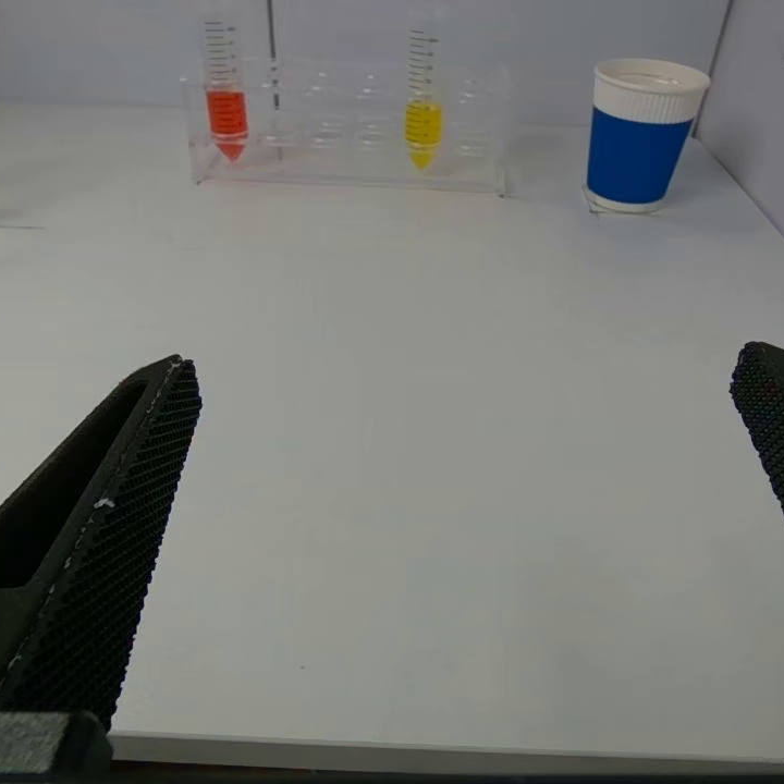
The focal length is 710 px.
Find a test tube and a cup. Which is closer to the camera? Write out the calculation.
Test tube: at (224, 90), depth ~ 51.4 cm
Cup: at (650, 90), depth ~ 45.4 cm
Compare the depths: 45.4 < 51.4
Closer: cup
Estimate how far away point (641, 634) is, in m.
0.242
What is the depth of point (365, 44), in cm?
63.3
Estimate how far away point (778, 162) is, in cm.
51.5
